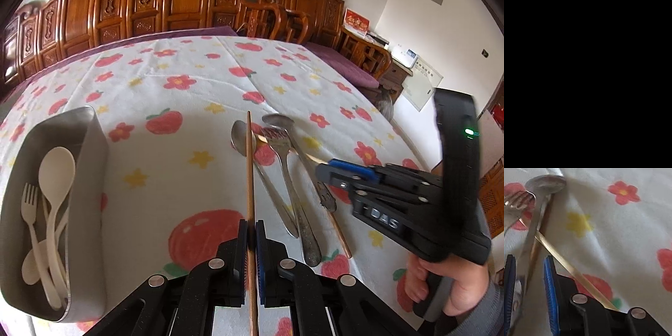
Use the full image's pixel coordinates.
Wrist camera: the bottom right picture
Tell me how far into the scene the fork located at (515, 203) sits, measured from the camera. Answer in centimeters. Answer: 16.6 cm.
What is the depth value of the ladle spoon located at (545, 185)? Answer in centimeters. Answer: 18.4 cm.
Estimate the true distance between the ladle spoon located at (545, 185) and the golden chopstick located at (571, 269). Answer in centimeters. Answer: 9.2 cm.
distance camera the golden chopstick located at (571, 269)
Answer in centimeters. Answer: 15.1 cm.
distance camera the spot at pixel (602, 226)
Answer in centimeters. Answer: 17.4 cm.
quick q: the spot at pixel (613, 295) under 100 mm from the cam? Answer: No.
